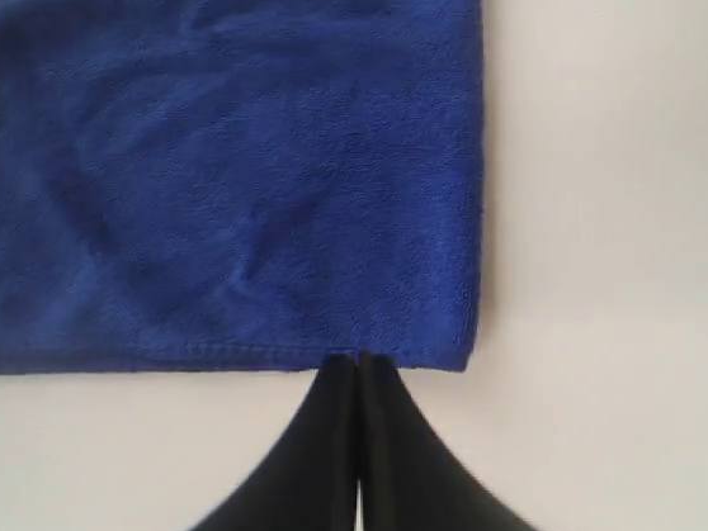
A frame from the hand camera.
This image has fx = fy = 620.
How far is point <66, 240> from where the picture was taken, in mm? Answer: The camera is 238 millimetres from point <66, 240>.
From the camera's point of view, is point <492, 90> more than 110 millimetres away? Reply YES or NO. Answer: YES
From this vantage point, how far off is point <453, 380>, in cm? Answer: Somewhere near 22.7 centimetres.
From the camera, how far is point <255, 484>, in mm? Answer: 76 millimetres from the camera.
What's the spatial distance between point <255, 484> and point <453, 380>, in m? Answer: Close to 0.158 metres.
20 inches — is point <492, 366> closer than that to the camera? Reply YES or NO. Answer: YES
